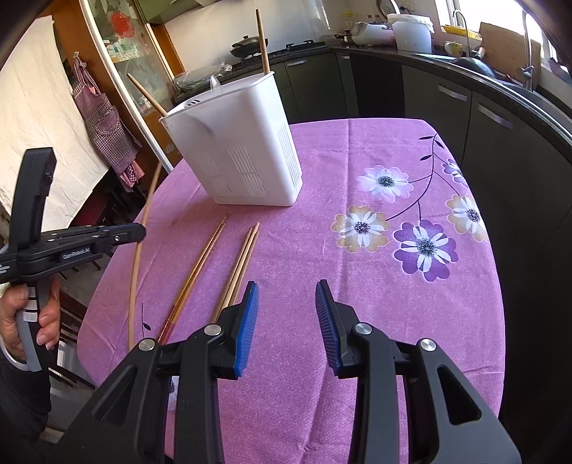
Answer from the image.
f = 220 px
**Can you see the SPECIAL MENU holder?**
no

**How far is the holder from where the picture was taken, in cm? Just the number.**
21.7

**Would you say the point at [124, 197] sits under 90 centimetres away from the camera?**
no

